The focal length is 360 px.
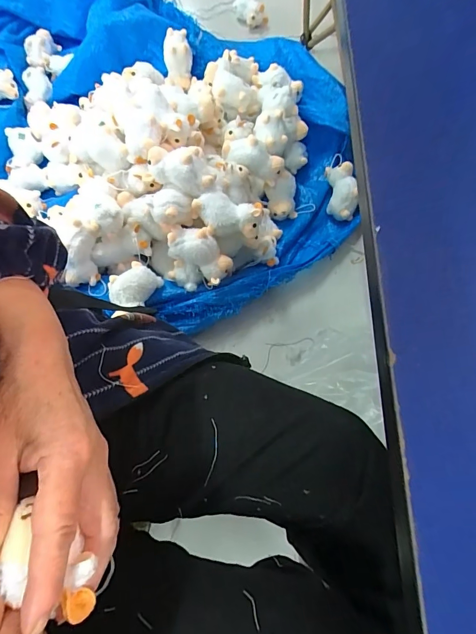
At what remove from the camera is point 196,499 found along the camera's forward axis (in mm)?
328

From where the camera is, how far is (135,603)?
0.25m

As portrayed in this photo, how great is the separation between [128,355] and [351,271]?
23.39 inches

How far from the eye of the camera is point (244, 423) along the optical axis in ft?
1.06

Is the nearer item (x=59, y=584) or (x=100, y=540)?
(x=59, y=584)

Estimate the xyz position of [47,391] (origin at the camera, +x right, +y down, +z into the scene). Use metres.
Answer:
(-0.107, 0.042, 0.203)

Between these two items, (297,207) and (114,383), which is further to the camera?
(297,207)

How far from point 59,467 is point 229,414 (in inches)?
6.53

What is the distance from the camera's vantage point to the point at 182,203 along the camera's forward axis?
2.123 ft

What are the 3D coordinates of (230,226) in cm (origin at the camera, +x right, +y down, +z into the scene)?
(-1.3, -16.2, 65.2)

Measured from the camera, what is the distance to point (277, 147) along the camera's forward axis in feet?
2.50

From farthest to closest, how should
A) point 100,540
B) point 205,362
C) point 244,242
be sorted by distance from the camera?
point 244,242 > point 205,362 > point 100,540

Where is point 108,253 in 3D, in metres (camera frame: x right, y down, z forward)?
(-0.242, -0.119, 0.682)

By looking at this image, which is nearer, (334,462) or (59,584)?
(59,584)

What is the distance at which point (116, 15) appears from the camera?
2.793 feet

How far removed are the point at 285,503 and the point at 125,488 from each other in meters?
0.14

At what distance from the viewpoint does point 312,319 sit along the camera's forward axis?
2.487 feet

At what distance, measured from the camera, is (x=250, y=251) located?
2.401 feet

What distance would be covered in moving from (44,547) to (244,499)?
0.20m

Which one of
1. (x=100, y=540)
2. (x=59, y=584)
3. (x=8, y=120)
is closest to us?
(x=59, y=584)

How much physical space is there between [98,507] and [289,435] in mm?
170

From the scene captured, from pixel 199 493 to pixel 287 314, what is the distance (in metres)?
0.50

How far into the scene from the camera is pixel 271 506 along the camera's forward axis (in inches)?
13.00
